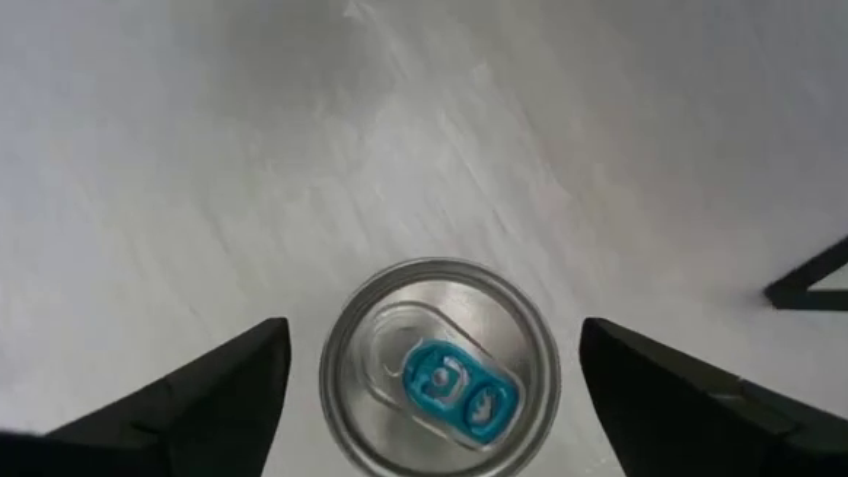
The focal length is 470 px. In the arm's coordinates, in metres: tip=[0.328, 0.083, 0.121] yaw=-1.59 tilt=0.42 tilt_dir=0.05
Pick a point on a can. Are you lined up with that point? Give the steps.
Can: at (439, 374)
Spot straight below the gripper: (423, 315)
Offset right in the image ≈ 0.009 m
Offset up in the image ≈ -0.030 m
Image right, in the arm's axes = (cos(yaw), sin(yaw)) = (cos(-1.59), sin(-1.59)) = (-0.019, -1.000)
Image up, in the arm's axes = (-sin(yaw), cos(yaw)) = (1.000, -0.019)
Move = offset right × image right + offset up × image up = 0.009 × (-0.019, -1.000) + (-0.030) × (1.000, -0.019) = (-0.030, -0.008) m
Goal = tip + move = (0.328, 0.083) + (-0.030, -0.008) = (0.298, 0.075) m
Distance to move = √((-0.030)² + (-0.008)²) = 0.031 m
Lined up (within 0.02 m)? 0.031 ≥ 0.02, so no
